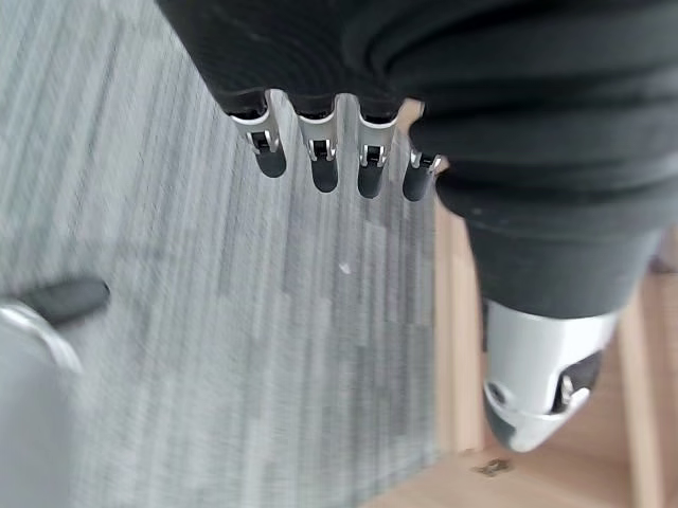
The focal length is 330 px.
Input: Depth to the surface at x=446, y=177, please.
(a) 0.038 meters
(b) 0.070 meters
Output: b
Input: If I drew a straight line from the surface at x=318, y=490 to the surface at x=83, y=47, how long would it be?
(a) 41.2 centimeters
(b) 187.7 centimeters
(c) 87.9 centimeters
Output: c
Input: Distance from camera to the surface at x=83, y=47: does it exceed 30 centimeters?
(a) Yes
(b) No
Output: a
